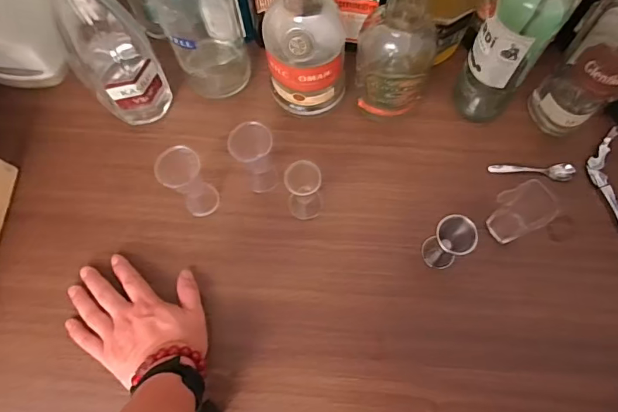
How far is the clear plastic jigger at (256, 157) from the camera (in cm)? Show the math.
Edges: (248, 121), (258, 193)
Actual span ≈ 8.5 cm
Span in the image = √((258 - 248)² + (193 - 121)²) = 73 px
Focal length ≈ 460 px
Depth = focal length × actual span / span in the image = 460 × 8.5 / 73 = 53.6 cm
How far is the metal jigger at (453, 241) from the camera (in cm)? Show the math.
Edges: (422, 257), (476, 225)
Actual span ≈ 7.1 cm
Span in the image = √((476 - 422)² + (257 - 225)²) = 63 px
Depth = focal length × actual span / span in the image = 460 × 7.1 / 63 = 51.8 cm
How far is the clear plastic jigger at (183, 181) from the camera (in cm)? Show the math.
Edges: (162, 152), (218, 208)
Actual span ≈ 9.0 cm
Span in the image = √((218 - 162)² + (208 - 152)²) = 79 px
Depth = focal length × actual span / span in the image = 460 × 9.0 / 79 = 52.4 cm
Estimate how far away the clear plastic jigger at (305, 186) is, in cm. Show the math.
Edges: (298, 160), (311, 219)
Actual span ≈ 7.0 cm
Span in the image = √((311 - 298)² + (219 - 160)²) = 60 px
Depth = focal length × actual span / span in the image = 460 × 7.0 / 60 = 53.7 cm
